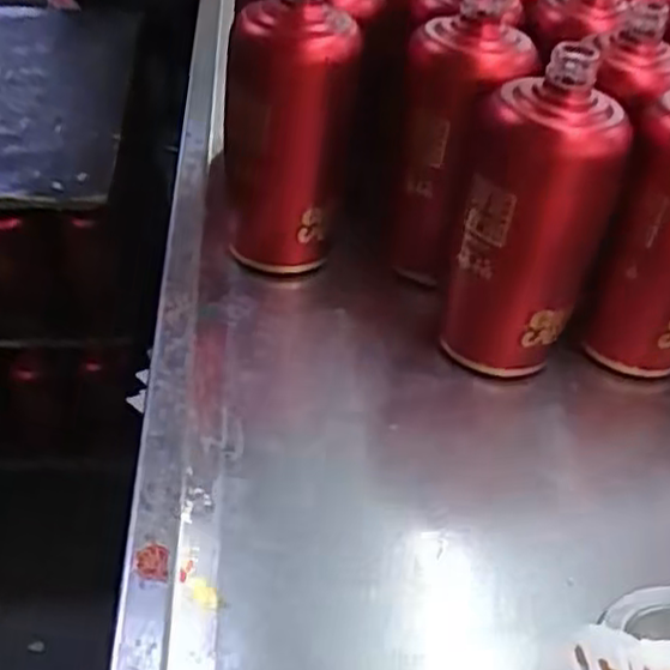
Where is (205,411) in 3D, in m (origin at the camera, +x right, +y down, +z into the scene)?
(-0.073, 0.043, 0.490)

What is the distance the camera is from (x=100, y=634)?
3.795 feet

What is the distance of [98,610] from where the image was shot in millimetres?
1169

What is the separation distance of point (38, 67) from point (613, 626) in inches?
43.17

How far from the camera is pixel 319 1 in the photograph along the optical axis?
540 millimetres

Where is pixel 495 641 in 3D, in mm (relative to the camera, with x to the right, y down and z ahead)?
(73, 140, 396)

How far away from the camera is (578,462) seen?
0.509 meters

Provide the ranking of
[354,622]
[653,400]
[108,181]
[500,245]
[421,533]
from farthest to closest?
[108,181], [653,400], [500,245], [421,533], [354,622]

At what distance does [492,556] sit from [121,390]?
2.687ft

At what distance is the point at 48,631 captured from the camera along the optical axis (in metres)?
1.146

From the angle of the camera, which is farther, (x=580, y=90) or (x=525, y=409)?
(x=525, y=409)

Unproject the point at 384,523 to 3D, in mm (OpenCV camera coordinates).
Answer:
(25, 97, 446)

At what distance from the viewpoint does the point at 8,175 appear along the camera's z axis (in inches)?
40.95

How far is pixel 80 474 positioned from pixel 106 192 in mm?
409

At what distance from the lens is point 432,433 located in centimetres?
50.3

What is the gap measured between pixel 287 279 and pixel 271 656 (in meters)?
0.288

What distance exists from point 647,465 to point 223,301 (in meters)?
0.283

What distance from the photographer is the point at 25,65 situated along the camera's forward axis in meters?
1.212

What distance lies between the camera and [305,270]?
61.4 centimetres

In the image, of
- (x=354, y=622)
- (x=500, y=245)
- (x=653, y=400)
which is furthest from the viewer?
(x=653, y=400)

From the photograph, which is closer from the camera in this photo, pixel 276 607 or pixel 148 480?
pixel 276 607

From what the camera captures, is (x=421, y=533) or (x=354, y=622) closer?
(x=354, y=622)

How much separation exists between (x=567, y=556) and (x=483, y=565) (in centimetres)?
4.7
